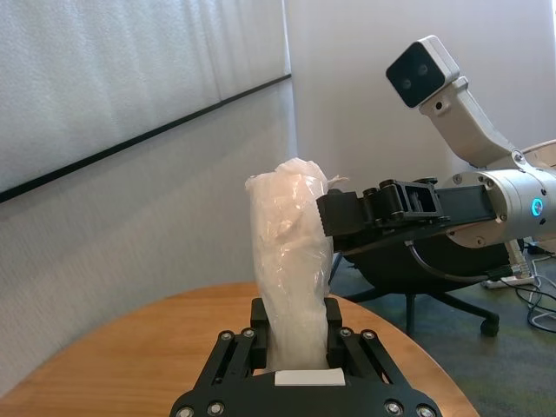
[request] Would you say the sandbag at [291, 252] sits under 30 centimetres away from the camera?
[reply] yes
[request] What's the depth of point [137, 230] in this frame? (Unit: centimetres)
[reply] 64.0 centimetres
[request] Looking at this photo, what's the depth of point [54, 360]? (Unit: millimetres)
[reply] 494 millimetres
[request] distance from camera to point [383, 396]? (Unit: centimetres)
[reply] 9.7 centimetres
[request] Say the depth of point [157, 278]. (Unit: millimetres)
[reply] 692 millimetres
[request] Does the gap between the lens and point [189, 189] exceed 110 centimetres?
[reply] no
